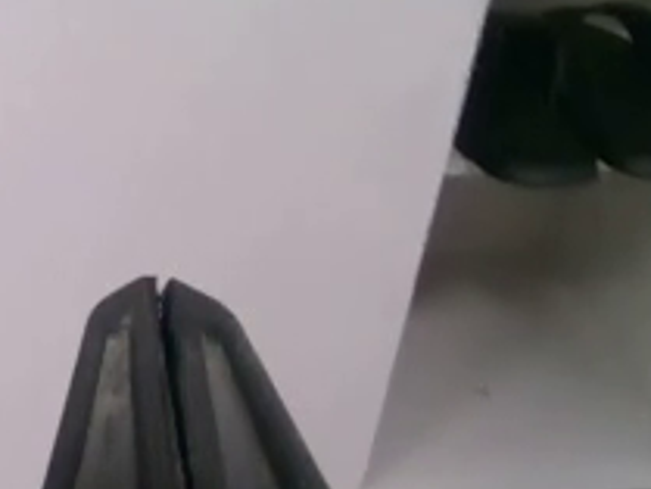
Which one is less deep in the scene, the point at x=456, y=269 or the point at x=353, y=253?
the point at x=353, y=253
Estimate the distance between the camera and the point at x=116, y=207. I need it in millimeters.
478 mm
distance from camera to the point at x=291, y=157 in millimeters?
492 mm
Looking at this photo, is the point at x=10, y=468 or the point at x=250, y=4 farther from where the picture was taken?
the point at x=10, y=468
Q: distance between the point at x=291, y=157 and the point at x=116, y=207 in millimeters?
83 mm
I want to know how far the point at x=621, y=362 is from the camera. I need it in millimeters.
785 mm
